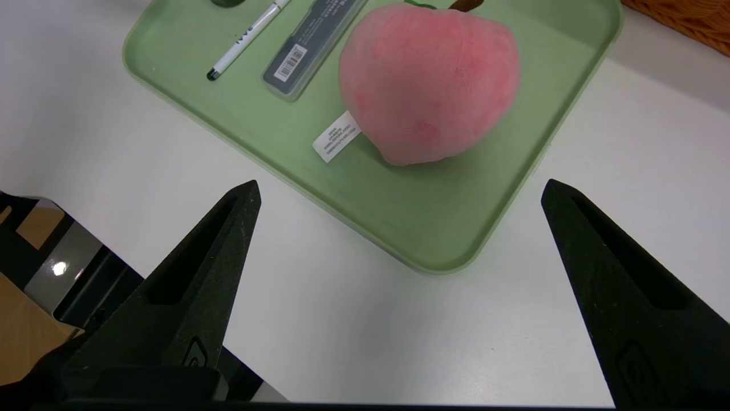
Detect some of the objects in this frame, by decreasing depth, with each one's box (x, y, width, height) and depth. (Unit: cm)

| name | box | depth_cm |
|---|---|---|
| white marker pen | [206, 0, 84, 81] | 33.9 |
| green tray | [123, 0, 500, 273] | 29.2 |
| pink plush peach | [339, 3, 181, 163] | 22.8 |

